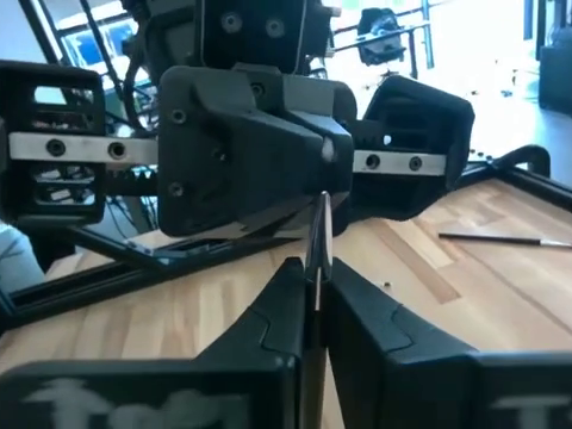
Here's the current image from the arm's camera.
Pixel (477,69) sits 410 cm from the camera.
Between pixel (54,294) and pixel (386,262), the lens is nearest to pixel (386,262).
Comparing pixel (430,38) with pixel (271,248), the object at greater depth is pixel (430,38).
